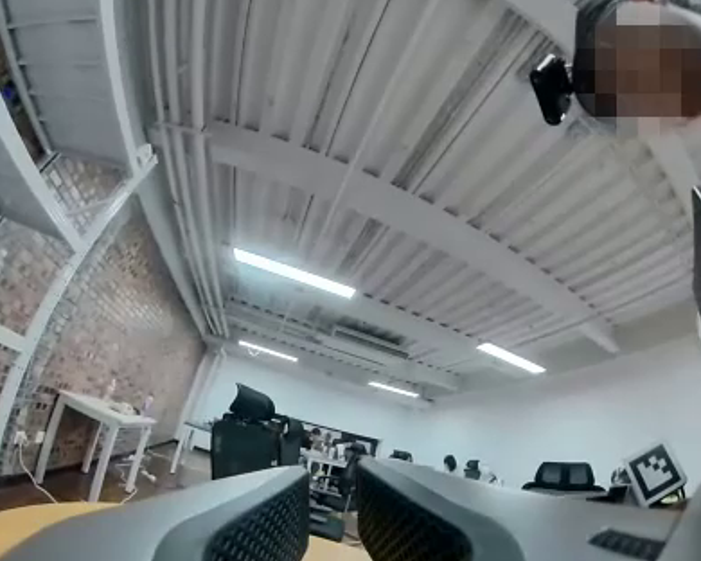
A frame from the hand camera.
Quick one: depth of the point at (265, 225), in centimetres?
About 285.0 centimetres.
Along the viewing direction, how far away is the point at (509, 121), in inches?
About 62.7 inches.
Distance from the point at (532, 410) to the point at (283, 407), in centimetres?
About 409.5 centimetres.
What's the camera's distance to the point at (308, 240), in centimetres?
About 292.9 centimetres.
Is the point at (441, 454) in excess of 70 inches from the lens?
Yes.
